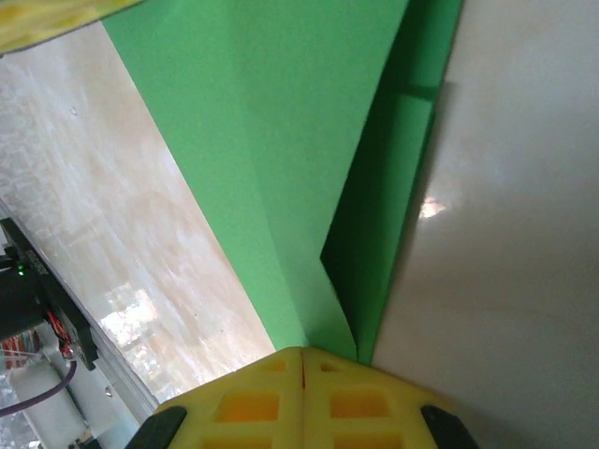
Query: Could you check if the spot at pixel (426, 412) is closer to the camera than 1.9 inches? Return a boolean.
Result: false
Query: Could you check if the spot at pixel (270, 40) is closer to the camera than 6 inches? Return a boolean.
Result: true
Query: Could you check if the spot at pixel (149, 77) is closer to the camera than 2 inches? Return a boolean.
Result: false
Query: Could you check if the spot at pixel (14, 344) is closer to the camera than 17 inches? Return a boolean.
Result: false
